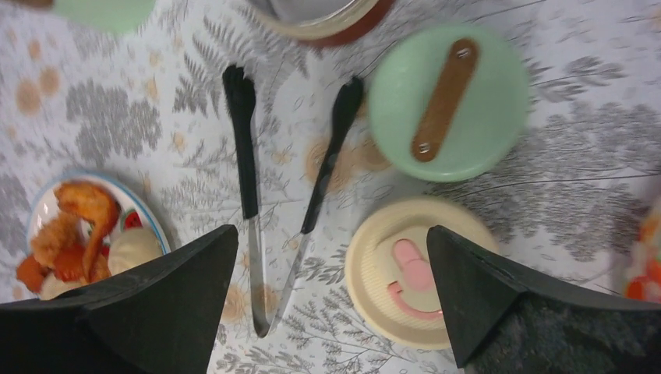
Input: Seen in this image, does the gripper lie left or right of the white plate seen at x=44, y=206?
Output: Right
Input: Hey, how would you shift the food seen at x=136, y=249 so it ends up where the white plate seen at x=44, y=206 is? Use the camera's left/right, up/down and forward/back.
Output: Left: 14.1 cm; up: 3.5 cm; forward: 6.6 cm
